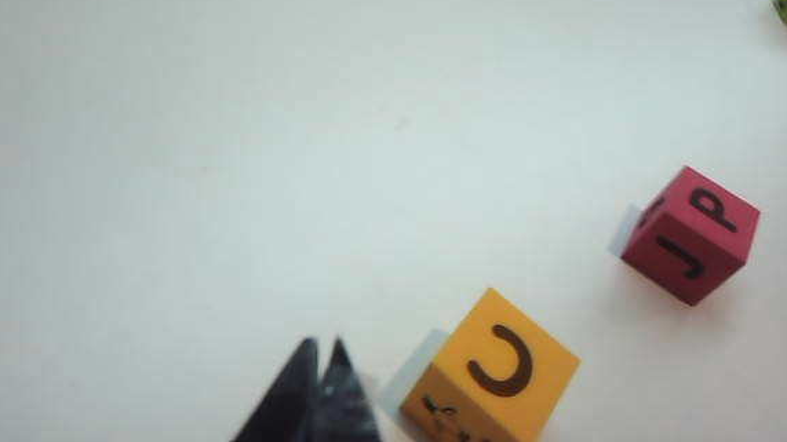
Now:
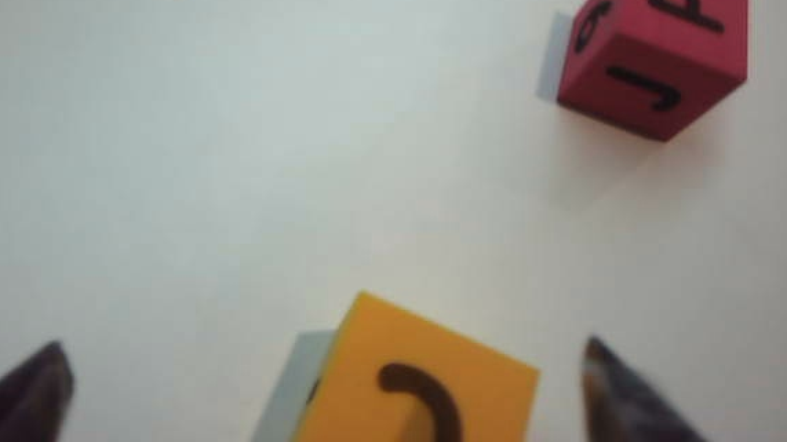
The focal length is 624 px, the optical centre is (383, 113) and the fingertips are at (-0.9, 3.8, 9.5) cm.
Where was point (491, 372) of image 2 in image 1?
[553, 351]
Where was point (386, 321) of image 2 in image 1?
[501, 306]
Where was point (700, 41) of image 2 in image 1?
[720, 233]
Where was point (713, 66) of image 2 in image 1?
[725, 250]
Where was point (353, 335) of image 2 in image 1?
[481, 307]
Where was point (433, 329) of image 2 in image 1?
[525, 319]
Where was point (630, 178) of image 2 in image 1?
[665, 319]
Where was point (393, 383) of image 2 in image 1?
[500, 334]
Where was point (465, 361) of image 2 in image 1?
[540, 340]
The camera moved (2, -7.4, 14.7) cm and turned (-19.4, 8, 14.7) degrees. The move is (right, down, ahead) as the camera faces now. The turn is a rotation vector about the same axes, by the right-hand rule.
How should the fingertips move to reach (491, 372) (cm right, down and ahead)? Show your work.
Same point in image 1: (553, 351)
Lens distortion: small
Corrected for the turn = (553, 351) rotated by (19.4, -8, -14.7) degrees = (480, 92)
Parallax in y = 92 − 372 = -280 px
Pixels from centre = 92 − 113 = -21 px
Depth = (focal length × move down − pixels from centre × move ahead) / parallax = (624 × (-7.4) − (-21) × 14.7) / (-280) = (-4617.6 − (-308.7)) / (-280) = -4308.9 / (-280) = 15.4 cm
Right of the camera = (x − centre x) × depth / focal length = (491 − 383) × 15.4 / 624 = 2.7 cm
Down from the camera = (y − centre y) × depth / focal length = (372 − 113) × 15.4 / 624 = 6.4 cm
Offset = (right, down, depth) − fingertips = (2.7, 6.4, 15.4) − (-0.9, 3.8, 9.5) = (3.6, 2.6, 5.9) cm
Would the fingertips close on that exact spot? no
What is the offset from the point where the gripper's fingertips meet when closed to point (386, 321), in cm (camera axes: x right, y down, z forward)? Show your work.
Same point in image 1: (501, 306)
Lens distortion: small
Corrected for the turn = (501, 306) rotated by (19.4, -8, -14.7) degrees = (426, 66)
Parallax in y = 66 − 321 = -255 px
Pixels from centre = 66 − 113 = -47 px
Depth = (focal length × move down − pixels from centre × move ahead) / parallax = (624 × (-7.4) − (-47) × 14.7) / (-255) = (-4617.6 − (-690.9)) / (-255) = -3926.7 / (-255) = 15.4 cm
Right of the camera = (x − centre x) × depth / focal length = (386 − 383) × 15.4 / 624 = 0.1 cm
Down from the camera = (y − centre y) × depth / focal length = (321 − 113) × 15.4 / 624 = 5.1 cm
Offset = (right, down, depth) − fingertips = (0.1, 5.1, 15.4) − (-0.9, 3.8, 9.5) = (1.0, 1.3, 5.9) cm
Would the fingertips close on that exact spot? no
